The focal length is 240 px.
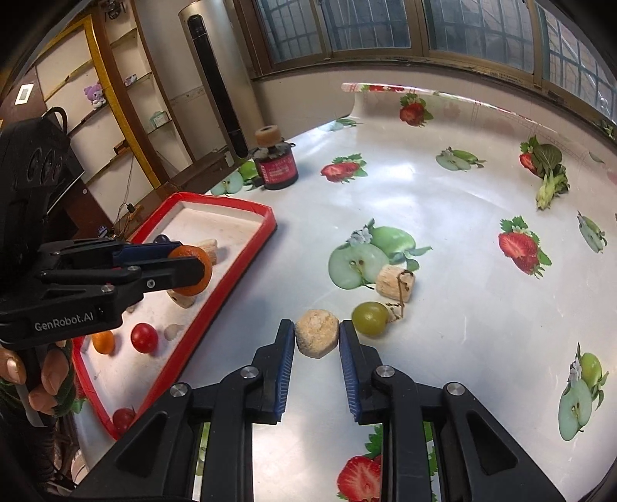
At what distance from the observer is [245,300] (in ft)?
0.729

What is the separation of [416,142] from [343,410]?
42.7cm

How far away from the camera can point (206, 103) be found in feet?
5.222

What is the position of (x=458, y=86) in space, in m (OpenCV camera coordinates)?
(0.681, -0.847, 0.721)

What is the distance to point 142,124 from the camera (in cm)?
128.4

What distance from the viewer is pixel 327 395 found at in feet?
0.502

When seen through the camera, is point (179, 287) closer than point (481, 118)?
Yes

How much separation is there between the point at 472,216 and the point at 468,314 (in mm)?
130

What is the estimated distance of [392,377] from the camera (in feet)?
0.245

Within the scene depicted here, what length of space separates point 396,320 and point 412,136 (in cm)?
37.4

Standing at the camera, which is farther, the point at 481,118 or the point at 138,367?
the point at 481,118

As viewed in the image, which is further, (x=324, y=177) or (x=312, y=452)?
(x=324, y=177)

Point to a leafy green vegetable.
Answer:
[550, 182]

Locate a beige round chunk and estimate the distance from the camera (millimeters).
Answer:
(317, 338), 115 millimeters

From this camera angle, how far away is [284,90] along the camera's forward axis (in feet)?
4.808

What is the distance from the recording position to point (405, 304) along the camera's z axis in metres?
0.185

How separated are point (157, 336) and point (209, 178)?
1.136m

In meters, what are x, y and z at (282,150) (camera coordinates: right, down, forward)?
(-0.045, -0.162, 0.303)

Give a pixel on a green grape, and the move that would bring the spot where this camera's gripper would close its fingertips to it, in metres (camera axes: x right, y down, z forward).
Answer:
(370, 319), offset (0.039, 0.001, 0.033)

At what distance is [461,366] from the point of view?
141 millimetres
